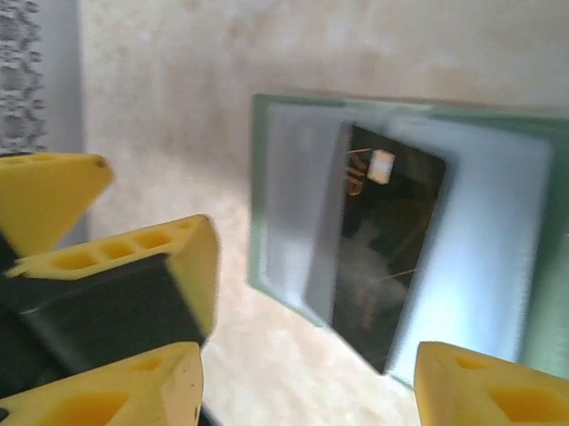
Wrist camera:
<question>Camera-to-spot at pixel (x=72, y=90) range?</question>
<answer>57.5 centimeters</answer>
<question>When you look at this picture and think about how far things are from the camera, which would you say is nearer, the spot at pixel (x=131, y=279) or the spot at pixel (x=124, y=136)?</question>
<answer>The spot at pixel (x=131, y=279)</answer>
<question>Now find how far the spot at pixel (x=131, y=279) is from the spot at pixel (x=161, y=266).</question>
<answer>0.9 centimeters</answer>
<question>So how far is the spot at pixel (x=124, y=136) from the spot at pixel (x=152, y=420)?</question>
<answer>38.7 centimeters</answer>
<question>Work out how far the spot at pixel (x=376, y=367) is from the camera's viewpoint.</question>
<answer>17.4 centimeters</answer>
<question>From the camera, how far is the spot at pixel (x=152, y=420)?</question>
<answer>7.0 centimeters</answer>
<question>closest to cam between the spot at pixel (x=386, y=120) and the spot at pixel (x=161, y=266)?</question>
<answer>The spot at pixel (x=161, y=266)</answer>
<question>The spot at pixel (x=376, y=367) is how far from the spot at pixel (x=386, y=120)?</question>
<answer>9.9 centimeters</answer>
